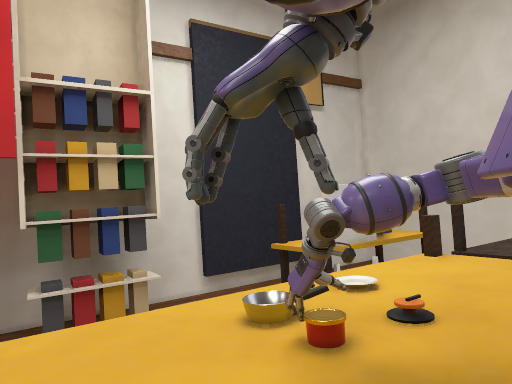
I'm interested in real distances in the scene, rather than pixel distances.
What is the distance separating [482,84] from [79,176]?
390.7cm

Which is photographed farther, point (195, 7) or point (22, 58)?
point (195, 7)

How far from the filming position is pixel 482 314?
89.1 centimetres

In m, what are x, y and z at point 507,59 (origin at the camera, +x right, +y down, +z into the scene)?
(2.446, -1.288, 3.492)

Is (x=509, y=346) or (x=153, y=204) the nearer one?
(x=509, y=346)

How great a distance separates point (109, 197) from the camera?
118.90 inches

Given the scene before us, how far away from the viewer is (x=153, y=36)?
3.555 meters

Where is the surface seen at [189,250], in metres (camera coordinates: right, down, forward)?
(-0.669, 0.588, 3.611)

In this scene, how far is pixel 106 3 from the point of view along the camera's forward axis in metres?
3.107

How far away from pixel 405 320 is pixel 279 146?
3.417m

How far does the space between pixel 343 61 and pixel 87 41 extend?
3.302m

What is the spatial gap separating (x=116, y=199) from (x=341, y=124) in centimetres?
311.0

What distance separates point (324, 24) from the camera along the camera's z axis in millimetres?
290

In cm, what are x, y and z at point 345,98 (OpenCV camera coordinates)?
(122.7, -128.2, 492.2)

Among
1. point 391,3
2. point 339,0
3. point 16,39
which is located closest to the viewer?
point 339,0

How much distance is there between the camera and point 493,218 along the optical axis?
3.650 m

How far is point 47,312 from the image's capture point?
98.63 inches

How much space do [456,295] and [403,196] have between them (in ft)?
1.923

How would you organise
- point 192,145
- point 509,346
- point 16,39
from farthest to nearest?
point 16,39 → point 509,346 → point 192,145

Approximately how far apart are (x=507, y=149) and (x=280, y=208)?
94.24 inches

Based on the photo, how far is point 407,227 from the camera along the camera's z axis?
176.96 inches

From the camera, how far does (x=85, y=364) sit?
2.444 ft

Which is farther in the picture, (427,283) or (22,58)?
(22,58)
